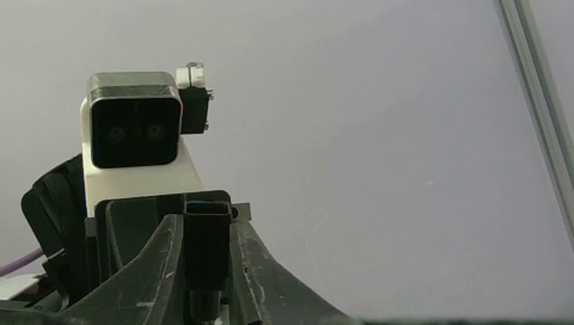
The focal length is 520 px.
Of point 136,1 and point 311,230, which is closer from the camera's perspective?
point 136,1

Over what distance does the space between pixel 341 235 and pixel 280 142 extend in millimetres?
165

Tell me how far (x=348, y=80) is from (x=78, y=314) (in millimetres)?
721

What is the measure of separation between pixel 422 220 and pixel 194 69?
612mm

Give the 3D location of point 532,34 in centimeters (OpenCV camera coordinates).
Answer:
(34.6, -18.3, 79.4)

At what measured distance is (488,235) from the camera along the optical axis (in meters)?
0.823

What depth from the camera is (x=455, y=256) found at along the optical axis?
815mm

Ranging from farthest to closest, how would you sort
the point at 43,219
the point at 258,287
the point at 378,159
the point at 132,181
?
the point at 378,159
the point at 43,219
the point at 132,181
the point at 258,287

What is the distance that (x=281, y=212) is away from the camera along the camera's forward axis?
30.01 inches

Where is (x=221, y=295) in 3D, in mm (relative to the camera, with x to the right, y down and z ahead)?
(-18, 36, 139)

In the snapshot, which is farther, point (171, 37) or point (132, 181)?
point (171, 37)

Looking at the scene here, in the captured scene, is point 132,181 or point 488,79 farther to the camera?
point 488,79

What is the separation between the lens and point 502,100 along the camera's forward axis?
0.815m

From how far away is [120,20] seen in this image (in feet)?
2.312

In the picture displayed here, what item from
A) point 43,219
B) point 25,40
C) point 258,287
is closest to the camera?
point 258,287

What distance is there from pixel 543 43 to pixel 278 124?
1.286 feet

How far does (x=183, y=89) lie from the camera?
0.239 m

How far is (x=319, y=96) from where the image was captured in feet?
2.507

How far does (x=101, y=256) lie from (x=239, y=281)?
143mm

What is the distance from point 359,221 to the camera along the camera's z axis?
0.785 meters

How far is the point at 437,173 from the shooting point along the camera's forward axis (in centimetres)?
80.3

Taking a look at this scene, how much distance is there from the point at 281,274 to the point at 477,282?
0.794 metres

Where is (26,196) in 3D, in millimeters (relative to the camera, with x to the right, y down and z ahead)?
(-162, 21, 303)
